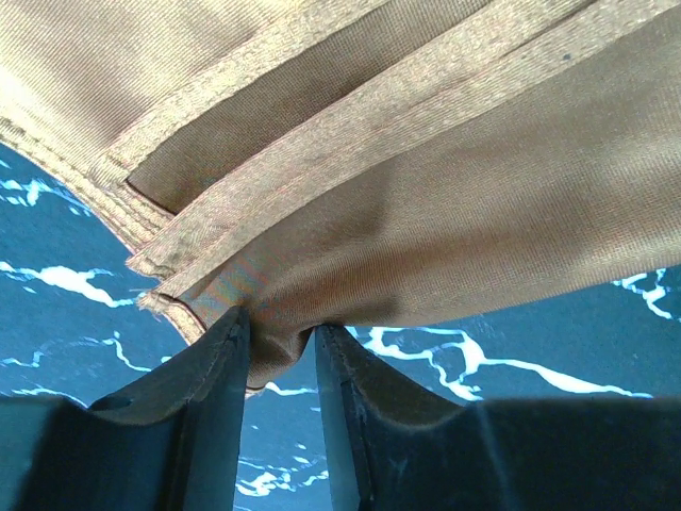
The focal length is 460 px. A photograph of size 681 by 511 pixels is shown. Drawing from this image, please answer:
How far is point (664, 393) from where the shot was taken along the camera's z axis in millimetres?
158

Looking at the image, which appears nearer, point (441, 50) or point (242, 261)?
point (441, 50)

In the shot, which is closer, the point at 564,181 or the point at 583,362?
the point at 564,181

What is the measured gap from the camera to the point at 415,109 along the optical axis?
4.05 inches

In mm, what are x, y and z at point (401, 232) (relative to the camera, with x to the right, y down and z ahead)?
(16, -6, 124)

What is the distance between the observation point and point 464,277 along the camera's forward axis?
12.7cm

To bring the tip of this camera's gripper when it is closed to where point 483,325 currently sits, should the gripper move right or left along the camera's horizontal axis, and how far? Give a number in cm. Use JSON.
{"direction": "right", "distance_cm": 6.3}

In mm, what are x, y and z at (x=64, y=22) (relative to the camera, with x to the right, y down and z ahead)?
(-62, -53, 97)

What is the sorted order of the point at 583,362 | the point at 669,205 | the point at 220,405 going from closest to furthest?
the point at 220,405 < the point at 669,205 < the point at 583,362

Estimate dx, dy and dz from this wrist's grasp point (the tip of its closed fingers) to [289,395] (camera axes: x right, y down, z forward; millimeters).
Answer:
(-1, 37, 34)

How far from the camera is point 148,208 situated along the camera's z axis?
0.122 metres

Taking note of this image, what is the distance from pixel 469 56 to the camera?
0.312 feet

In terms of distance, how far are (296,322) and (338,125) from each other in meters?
0.062

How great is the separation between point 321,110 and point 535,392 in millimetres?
122

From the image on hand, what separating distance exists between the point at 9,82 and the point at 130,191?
4.0 cm

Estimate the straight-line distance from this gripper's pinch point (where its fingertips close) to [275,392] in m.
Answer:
0.050

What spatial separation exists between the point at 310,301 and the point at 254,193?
0.038 meters

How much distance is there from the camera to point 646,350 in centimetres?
14.8

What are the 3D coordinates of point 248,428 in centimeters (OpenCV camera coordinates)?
(-4.1, 7.7, 20.1)

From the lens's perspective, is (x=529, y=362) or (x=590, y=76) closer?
(x=590, y=76)

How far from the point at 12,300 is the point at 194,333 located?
3.33 inches

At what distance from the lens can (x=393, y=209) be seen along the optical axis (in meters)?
0.120

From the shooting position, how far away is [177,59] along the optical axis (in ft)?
0.329

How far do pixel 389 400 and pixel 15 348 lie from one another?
188 mm

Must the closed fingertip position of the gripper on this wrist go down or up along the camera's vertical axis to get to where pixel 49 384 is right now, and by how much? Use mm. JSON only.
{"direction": "down", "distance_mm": 42}

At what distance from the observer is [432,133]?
0.350 feet

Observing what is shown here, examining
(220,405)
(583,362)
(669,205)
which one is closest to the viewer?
(220,405)
